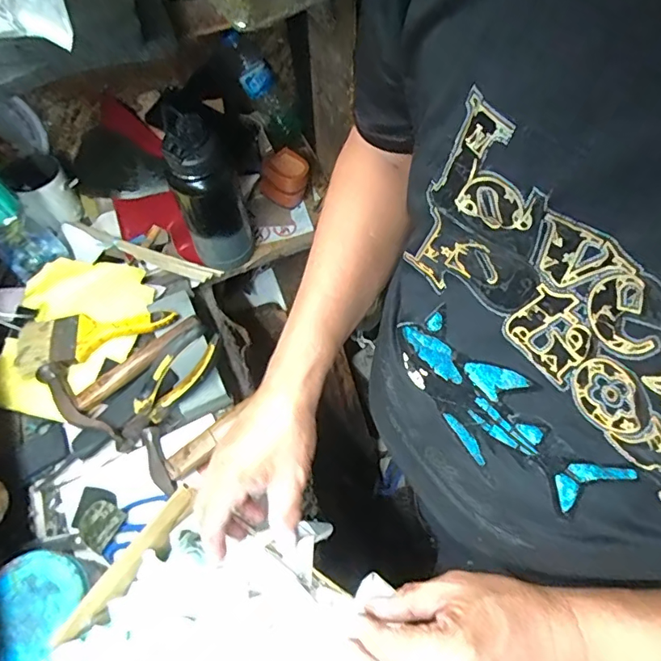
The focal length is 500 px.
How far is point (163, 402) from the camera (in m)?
0.605
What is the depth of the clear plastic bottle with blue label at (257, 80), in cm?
85.4
